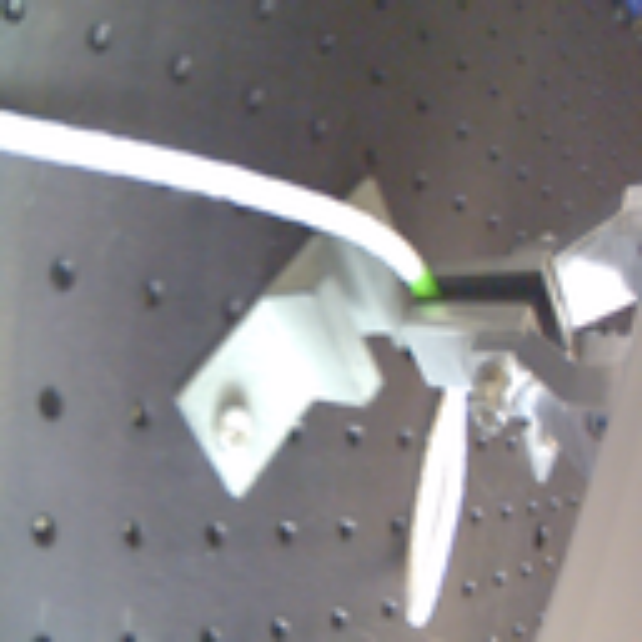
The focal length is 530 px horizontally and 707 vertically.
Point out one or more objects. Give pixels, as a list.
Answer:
- cable (203, 173)

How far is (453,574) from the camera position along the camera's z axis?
219 millimetres

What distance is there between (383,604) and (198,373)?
0.101 metres

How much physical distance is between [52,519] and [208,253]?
7.2cm

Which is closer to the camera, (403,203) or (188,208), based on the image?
(188,208)

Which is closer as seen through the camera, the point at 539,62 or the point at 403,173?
the point at 403,173

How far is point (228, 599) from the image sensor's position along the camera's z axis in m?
0.155

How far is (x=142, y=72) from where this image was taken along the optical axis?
14.3 centimetres

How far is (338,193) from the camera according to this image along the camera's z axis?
0.606 ft

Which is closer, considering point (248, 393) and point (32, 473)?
point (32, 473)

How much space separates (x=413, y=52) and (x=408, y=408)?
11.0 centimetres

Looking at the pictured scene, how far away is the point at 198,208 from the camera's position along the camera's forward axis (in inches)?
6.02

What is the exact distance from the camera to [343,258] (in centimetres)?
16.9

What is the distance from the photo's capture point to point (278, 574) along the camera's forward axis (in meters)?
0.166

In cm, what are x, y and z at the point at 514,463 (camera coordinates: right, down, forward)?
(9.6, 5.1, 24.7)

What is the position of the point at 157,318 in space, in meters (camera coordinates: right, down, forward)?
(-0.045, -0.001, 0.145)

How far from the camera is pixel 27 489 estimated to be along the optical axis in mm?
122

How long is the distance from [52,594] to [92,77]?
10.6 centimetres
